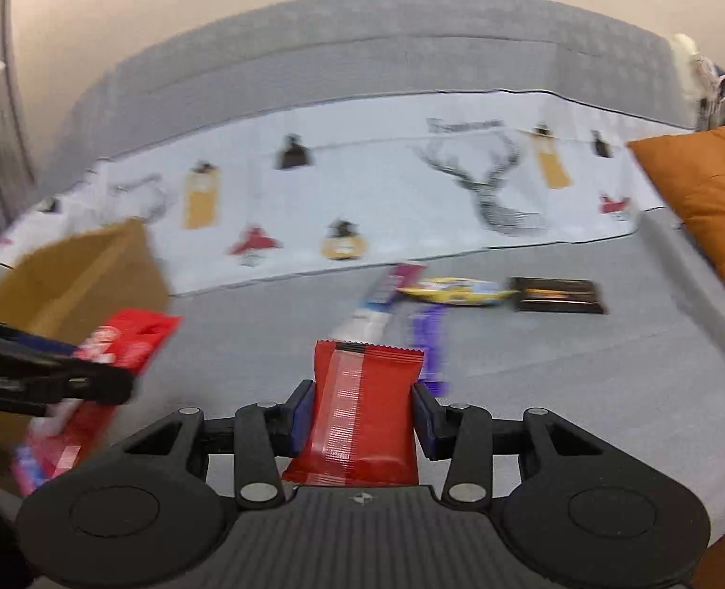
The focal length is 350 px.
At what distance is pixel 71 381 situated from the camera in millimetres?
113

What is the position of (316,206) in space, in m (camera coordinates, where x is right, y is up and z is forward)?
(-0.069, 0.133, 0.520)

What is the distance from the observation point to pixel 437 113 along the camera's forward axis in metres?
0.541

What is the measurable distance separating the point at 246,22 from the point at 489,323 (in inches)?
27.39

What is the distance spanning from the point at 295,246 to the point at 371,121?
250 mm

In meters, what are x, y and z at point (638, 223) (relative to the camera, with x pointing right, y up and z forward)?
(0.447, 0.121, 0.440)

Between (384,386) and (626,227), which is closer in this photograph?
(384,386)

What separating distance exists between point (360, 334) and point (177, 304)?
0.908 ft

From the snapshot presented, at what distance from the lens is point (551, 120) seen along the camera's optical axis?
53.5cm

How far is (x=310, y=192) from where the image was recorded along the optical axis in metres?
0.526

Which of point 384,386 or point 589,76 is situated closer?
point 384,386

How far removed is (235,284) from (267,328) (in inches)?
4.71

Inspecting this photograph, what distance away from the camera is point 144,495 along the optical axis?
1.90 inches

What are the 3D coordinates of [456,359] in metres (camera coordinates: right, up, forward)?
(0.086, -0.060, 0.315)

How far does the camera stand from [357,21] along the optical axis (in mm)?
520

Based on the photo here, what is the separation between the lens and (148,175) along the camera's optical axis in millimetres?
547

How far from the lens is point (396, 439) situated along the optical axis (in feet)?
0.381

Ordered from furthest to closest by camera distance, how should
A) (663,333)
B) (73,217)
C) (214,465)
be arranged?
(73,217)
(663,333)
(214,465)

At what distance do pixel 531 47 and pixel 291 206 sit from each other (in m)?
0.563

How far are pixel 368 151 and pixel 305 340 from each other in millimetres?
336

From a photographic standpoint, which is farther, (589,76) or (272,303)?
(589,76)

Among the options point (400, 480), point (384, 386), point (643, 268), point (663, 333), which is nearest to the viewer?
point (400, 480)

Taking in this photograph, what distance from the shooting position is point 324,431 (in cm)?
11.8
